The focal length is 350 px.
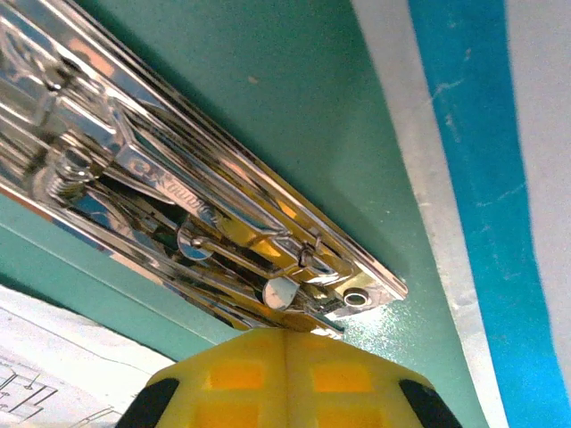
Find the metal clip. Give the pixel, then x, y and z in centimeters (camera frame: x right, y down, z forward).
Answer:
[205,206], at (-1.3, -0.1, 5.9)

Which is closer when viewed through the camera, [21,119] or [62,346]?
[21,119]

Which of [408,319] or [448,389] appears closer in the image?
[408,319]

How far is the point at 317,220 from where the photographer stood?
0.200 feet

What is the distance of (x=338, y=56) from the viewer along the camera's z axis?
4.4 cm

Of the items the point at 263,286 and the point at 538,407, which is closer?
the point at 263,286

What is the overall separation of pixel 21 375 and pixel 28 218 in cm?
8.6

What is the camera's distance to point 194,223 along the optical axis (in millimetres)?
62

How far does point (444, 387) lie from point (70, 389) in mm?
130

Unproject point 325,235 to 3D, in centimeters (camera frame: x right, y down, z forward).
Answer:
(0.7, 0.4, 6.3)

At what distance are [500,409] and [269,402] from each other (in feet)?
0.302

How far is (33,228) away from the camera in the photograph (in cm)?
7.2

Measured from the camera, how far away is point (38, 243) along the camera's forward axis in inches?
2.96

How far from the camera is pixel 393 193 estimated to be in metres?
0.057

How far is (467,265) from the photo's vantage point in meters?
0.066

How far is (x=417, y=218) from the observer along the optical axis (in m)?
0.060

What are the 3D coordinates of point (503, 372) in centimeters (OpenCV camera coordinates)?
(5.8, 4.2, 9.2)

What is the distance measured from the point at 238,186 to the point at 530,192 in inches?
1.78

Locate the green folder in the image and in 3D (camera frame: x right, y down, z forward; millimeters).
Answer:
(294,71), at (1, -19, 46)
